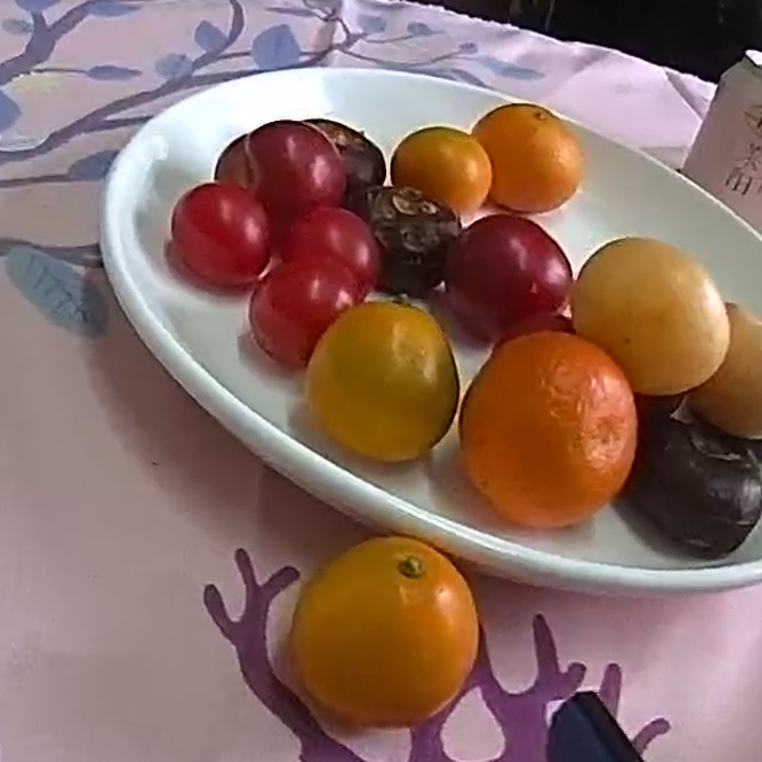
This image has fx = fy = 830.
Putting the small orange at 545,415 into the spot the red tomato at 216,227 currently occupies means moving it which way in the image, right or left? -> left
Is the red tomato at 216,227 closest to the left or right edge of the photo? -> left
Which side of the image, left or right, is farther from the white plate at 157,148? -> right
